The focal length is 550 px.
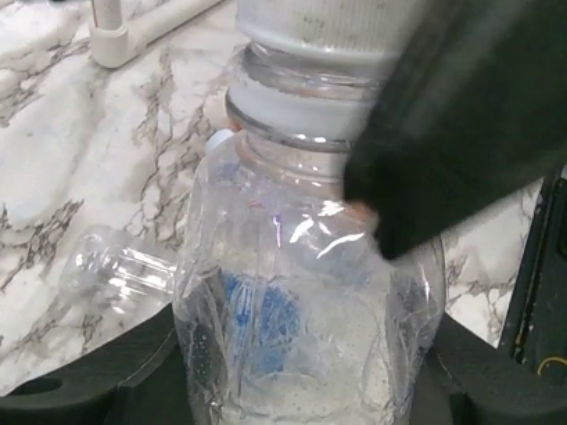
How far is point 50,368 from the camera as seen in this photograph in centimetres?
39.7

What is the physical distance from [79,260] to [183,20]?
29.2 centimetres

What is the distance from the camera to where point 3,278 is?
424 millimetres

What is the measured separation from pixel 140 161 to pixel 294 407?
1.440 feet

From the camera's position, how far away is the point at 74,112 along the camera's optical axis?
51.5cm

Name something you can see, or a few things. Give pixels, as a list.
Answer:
- clear unlabelled bottle (302, 335)

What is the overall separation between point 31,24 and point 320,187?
56.9cm

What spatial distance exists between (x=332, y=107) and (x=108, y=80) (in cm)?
50.8

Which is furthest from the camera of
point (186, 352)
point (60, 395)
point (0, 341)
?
point (0, 341)

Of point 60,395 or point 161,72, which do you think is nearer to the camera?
point 60,395

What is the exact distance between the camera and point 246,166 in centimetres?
8.8

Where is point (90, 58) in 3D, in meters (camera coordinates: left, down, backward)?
(0.188, -0.151, -0.551)

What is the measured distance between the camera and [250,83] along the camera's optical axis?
8.2 cm

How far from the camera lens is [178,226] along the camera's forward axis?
1.560 ft

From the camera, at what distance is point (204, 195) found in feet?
0.31

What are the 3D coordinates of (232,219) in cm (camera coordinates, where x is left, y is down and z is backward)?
(0.8, 0.1, -8.8)

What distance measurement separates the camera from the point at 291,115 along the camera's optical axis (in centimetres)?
8.0

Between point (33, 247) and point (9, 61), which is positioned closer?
point (33, 247)
